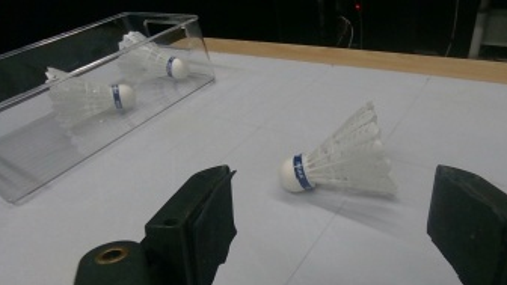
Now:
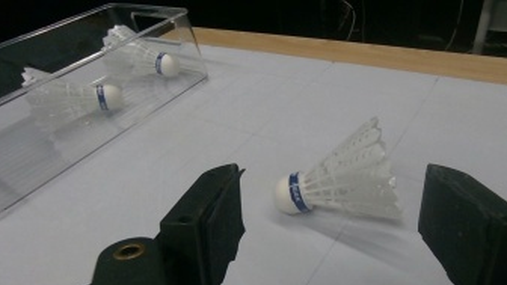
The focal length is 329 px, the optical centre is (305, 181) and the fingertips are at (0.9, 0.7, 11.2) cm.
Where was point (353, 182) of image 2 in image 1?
[350, 158]
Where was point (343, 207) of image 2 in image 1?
[342, 183]
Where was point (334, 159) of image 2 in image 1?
[333, 140]
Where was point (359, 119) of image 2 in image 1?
[356, 107]
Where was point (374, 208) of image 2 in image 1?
[371, 183]
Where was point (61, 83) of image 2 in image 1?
[80, 82]
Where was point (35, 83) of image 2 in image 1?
[57, 80]
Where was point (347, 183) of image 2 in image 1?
[346, 160]
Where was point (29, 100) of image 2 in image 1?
[51, 96]
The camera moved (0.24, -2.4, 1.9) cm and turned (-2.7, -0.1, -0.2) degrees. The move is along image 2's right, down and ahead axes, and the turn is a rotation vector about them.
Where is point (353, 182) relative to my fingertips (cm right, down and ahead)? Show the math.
Same point in image 1: (350, 158)
Lens distortion: small
With the camera's turn undone = (350, 158) rotated by (2.7, 0.1, 0.2) degrees = (351, 143)
Shift in y = 143 − 182 = -39 px
Pixels from centre = 143 − 181 = -38 px
Depth = (focal length × move down − pixels from centre × move ahead) / shift = (329 × (-2.4) − (-38) × 1.9) / (-39) = (-789.6 − (-72.2)) / (-39) = -717.4 / (-39) = 18.4 cm
Right of the camera = (x − centre x) × depth / focal length = (353 − 305) × 18.4 / 329 = 2.7 cm
Down from the camera = (y − centre y) × depth / focal length = (182 − 181) × 18.4 / 329 = 0.1 cm
Offset = (right, down, depth) − fingertips = (2.7, 0.1, 18.4) − (0.9, 0.7, 11.2) = (1.8, -0.6, 7.2) cm
Would closing now pinch that exact spot? no
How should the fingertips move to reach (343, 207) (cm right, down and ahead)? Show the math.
Same point in image 1: (342, 183)
Lens distortion: small
With the camera's turn undone = (342, 183) rotated by (2.7, 0.1, 0.2) degrees = (343, 168)
Shift in y = 168 − 207 = -39 px
Pixels from centre = 168 − 181 = -13 px
Depth = (focal length × move down − pixels from centre × move ahead) / shift = (329 × (-2.4) − (-13) × 1.9) / (-39) = (-789.6 − (-24.7)) / (-39) = -764.9 / (-39) = 19.6 cm
Right of the camera = (x − centre x) × depth / focal length = (343 − 305) × 19.6 / 329 = 2.3 cm
Down from the camera = (y − centre y) × depth / focal length = (207 − 181) × 19.6 / 329 = 1.5 cm
Offset = (right, down, depth) − fingertips = (2.3, 1.5, 19.6) − (0.9, 0.7, 11.2) = (1.4, 0.8, 8.4) cm
Would closing now pinch that exact spot? no
